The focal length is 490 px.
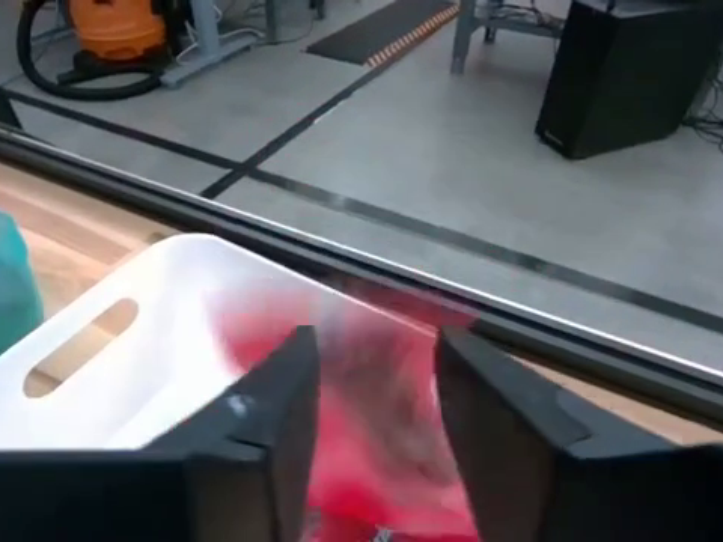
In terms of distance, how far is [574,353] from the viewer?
10.80 inches

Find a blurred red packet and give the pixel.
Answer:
(360, 375)

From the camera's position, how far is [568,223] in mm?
1817

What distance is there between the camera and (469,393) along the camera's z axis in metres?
0.086

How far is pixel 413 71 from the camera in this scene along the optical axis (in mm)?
2808

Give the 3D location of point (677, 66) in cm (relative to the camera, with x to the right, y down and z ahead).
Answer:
(127.1, -82.3, 200.6)

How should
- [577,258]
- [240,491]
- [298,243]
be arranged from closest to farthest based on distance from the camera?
[240,491] < [298,243] < [577,258]

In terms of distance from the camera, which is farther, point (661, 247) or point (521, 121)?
point (521, 121)

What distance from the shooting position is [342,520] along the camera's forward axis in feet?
0.678

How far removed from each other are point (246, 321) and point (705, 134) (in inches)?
108.78

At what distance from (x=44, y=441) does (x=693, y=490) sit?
0.225 m

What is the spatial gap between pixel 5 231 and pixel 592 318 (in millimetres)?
1516

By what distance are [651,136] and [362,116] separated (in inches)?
51.82

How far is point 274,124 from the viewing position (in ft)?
7.564

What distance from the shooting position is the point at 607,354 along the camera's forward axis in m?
0.278

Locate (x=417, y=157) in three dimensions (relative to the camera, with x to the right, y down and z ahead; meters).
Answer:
(0.242, -0.491, 2.133)

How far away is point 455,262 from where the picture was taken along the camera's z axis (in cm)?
164.4

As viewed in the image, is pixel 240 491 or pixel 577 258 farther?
pixel 577 258
